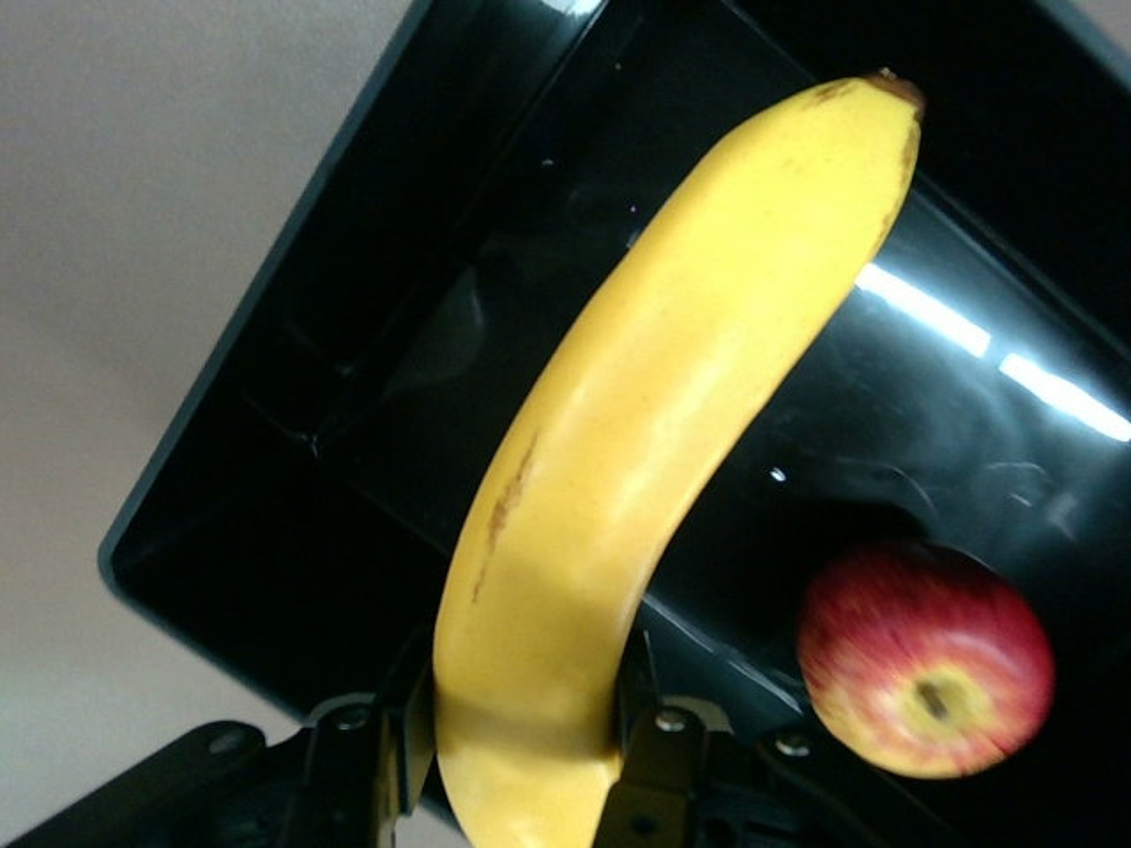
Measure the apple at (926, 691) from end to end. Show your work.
True size ≈ 7.4 cm
Opposite edges: (926, 543), (926, 778)
Apparent size = 778 − 543 = 235 px
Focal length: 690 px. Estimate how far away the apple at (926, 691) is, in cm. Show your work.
Distance = focal length × true size ÷ apparent size = 690 × 7.4 ÷ 235 = 21.7 cm
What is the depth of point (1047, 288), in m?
0.23
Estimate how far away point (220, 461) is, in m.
0.21
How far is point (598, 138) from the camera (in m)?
0.23
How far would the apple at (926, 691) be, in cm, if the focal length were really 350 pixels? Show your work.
Distance = focal length × true size ÷ apparent size = 350 × 7.4 ÷ 235 = 11.0 cm
